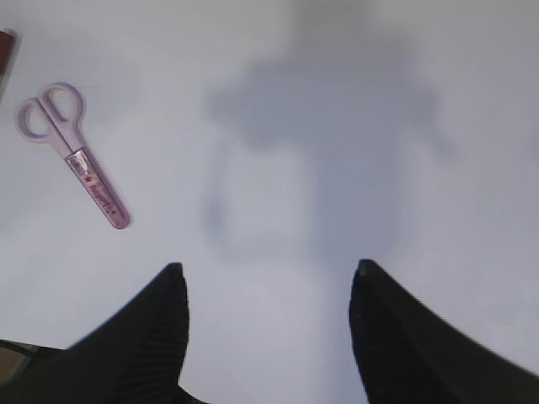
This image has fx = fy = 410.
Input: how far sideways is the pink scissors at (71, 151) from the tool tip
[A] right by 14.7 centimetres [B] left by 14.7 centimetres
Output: B
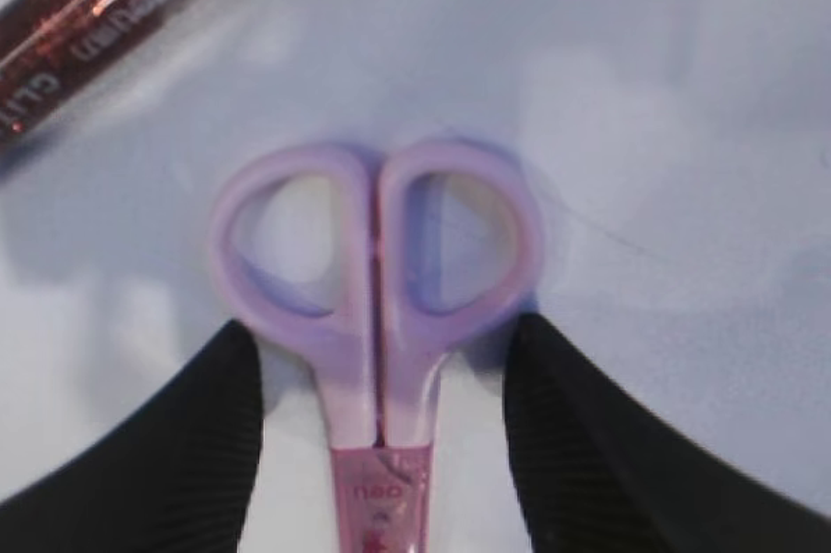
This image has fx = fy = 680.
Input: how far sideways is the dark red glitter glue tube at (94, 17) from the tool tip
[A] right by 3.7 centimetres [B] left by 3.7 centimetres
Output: B
